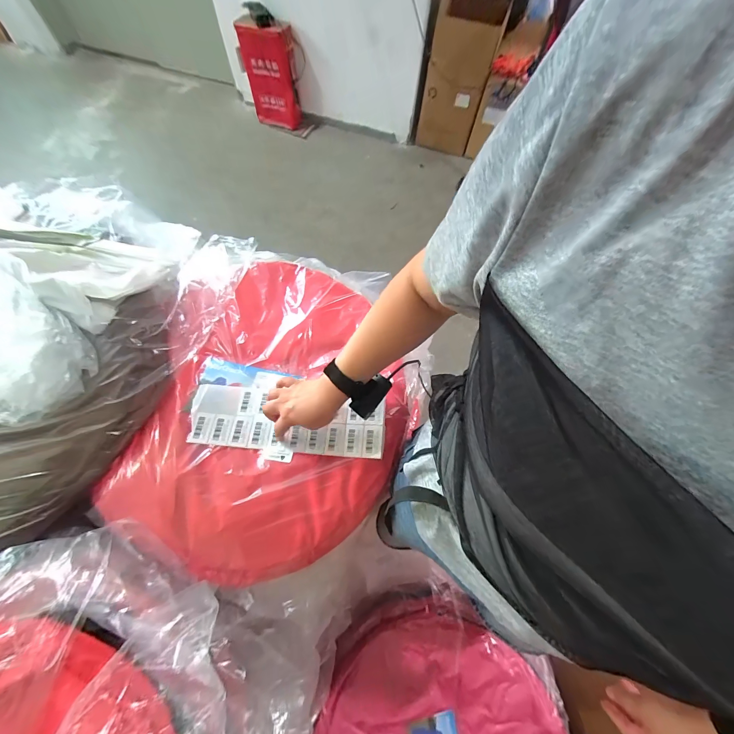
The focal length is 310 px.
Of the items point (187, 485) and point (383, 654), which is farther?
point (383, 654)

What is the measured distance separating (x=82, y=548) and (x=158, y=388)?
240 millimetres

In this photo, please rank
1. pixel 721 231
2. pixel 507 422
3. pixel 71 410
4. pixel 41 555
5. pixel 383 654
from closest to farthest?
1. pixel 721 231
2. pixel 507 422
3. pixel 41 555
4. pixel 71 410
5. pixel 383 654

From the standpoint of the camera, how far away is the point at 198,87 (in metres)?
1.988

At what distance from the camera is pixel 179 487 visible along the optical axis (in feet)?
1.553

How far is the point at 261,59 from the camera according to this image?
5.647ft

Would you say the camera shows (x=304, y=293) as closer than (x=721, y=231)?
No

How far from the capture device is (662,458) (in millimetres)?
146

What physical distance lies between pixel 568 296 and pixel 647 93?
0.079m

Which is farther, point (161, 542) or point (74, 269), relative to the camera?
point (74, 269)

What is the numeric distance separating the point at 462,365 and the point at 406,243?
130.0cm

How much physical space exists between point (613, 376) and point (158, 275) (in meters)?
0.709

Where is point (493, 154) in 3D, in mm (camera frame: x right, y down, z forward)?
(75, -126, 183)

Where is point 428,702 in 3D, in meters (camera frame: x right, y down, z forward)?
(0.137, 0.748, 0.688)

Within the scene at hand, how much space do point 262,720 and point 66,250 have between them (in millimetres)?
771

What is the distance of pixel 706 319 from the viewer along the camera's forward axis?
0.116 m

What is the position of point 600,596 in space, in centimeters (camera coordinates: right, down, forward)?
(13.3, 13.1, 17.6)

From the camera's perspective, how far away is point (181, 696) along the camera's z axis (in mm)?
359

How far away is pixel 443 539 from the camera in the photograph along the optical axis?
0.340m

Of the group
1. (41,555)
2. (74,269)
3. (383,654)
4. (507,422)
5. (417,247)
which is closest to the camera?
(507,422)

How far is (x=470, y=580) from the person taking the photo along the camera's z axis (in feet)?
1.109

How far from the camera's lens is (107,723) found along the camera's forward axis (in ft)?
1.057

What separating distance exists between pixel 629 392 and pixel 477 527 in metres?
0.180
